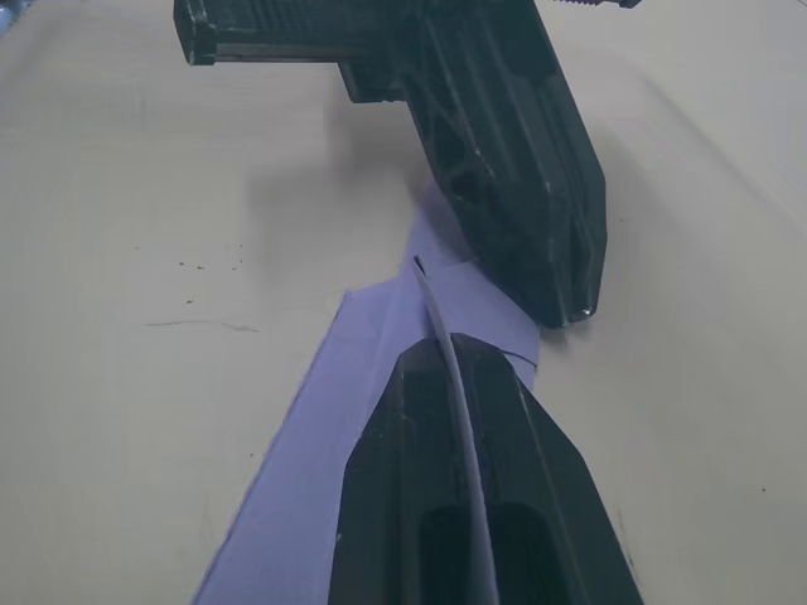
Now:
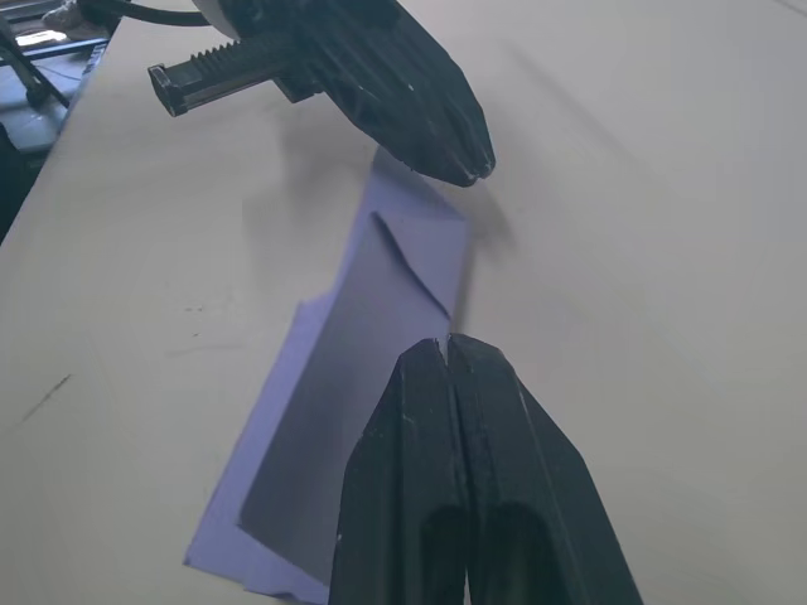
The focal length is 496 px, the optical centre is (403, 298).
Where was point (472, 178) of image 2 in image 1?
moved
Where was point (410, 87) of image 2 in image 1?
moved
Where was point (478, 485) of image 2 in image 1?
on the gripper
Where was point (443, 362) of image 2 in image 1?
on the gripper
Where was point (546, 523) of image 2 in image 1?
on the gripper
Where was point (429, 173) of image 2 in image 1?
moved
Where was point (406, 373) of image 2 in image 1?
on the gripper
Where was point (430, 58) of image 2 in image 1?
moved
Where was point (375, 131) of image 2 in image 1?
moved
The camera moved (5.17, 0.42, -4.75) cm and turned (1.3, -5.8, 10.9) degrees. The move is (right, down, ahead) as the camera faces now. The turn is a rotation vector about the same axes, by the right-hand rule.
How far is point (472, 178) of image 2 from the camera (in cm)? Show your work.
In image 1: it moved, so can't triangulate
Estimated depth ≈ 13.9 cm
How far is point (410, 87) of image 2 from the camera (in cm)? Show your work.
In image 1: it moved, so can't triangulate
Estimated depth ≈ 13.1 cm
